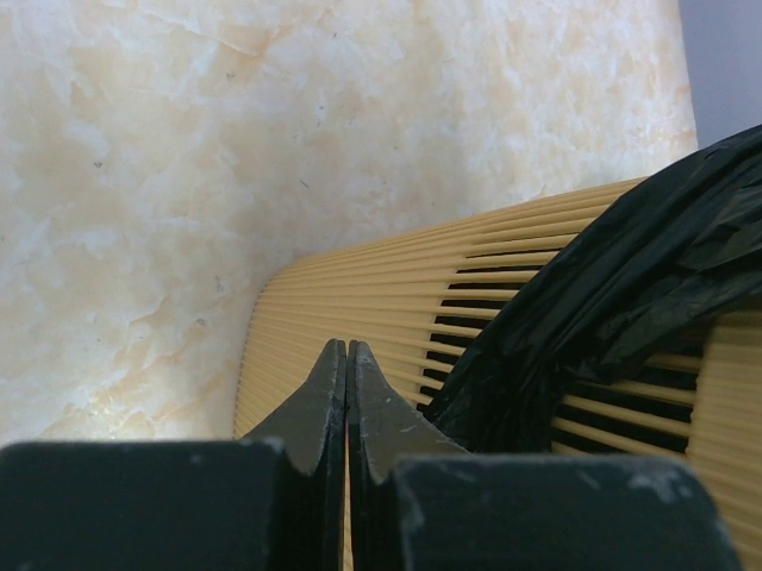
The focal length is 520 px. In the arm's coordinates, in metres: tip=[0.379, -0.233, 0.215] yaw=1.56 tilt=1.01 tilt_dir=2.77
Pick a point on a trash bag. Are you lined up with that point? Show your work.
Trash bag: pixel (719, 237)
Spot straight below the gripper: (192, 328)
Offset right in the picture ≈ 0.048 m
Offset up in the picture ≈ 0.029 m
Picture right, in the arm's axes = (cos(yaw), sin(yaw)) = (cos(1.56), sin(1.56)) = (0.011, 1.000)
Picture up, in the arm's axes = (-sin(yaw), cos(yaw)) = (-1.000, 0.011)
Move = offset right * picture right + offset up * picture up = 0.048 * (0.011, 1.000) + 0.029 * (-1.000, 0.011) = (-0.028, 0.048) m
Goal = tip + move = (0.379, -0.233) + (-0.028, 0.048) = (0.351, -0.185) m
Length of the move = sqrt((-0.028)^2 + 0.048^2) = 0.056 m
Lined up (within 0.02 m)? 0.056 >= 0.02, so no
